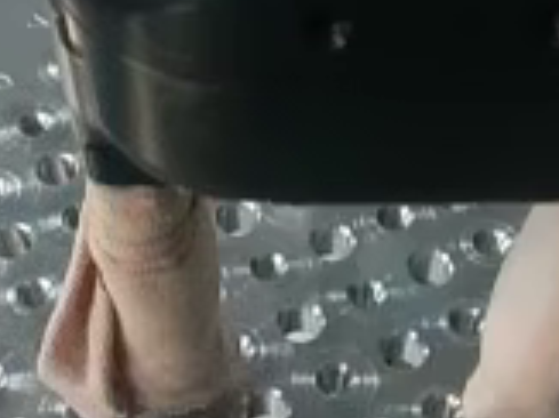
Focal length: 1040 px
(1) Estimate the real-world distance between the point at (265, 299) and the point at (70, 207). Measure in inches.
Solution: Looks like 1.8 in.
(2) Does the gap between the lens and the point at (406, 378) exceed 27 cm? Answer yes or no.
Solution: No
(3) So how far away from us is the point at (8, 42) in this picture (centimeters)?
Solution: Somewhere near 24.5 cm.
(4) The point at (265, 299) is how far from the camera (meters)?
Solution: I'd estimate 0.199 m.
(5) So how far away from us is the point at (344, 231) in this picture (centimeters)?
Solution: Looks like 21.0 cm.
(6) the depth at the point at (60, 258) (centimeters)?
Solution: Maybe 20.6 cm.
